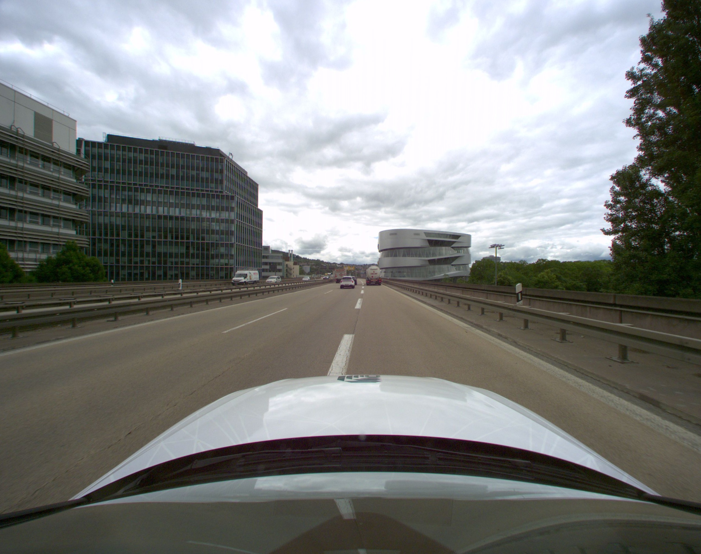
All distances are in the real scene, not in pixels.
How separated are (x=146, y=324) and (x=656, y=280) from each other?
69.9ft

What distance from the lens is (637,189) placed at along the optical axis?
43.2 ft

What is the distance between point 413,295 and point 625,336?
51.4 feet

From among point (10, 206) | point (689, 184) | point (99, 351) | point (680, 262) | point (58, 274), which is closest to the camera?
point (99, 351)

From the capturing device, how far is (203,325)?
28.4 feet

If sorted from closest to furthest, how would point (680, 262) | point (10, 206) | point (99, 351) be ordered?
1. point (99, 351)
2. point (680, 262)
3. point (10, 206)

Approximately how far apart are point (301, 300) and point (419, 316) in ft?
31.7

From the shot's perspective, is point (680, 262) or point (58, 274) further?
point (58, 274)

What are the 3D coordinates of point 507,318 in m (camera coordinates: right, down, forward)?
(4.94, 1.39, 8.55)

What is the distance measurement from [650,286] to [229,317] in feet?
61.2

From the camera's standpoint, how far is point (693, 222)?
36.4 ft

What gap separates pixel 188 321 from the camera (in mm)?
9622

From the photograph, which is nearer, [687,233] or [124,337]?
[124,337]

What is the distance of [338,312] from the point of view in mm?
11377

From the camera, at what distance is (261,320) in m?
9.67

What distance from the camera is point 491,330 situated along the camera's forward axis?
7.11m

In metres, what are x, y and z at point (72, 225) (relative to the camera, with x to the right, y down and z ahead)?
(-46.74, -8.12, 43.27)

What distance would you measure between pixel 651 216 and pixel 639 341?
15.2m

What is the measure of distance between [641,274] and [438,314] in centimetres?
1060

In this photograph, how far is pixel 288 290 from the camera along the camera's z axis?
28.9 metres

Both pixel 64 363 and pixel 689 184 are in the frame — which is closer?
pixel 64 363

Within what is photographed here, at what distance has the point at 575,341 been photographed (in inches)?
221

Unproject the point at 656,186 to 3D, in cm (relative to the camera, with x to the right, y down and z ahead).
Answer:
(1585, -464, 1382)
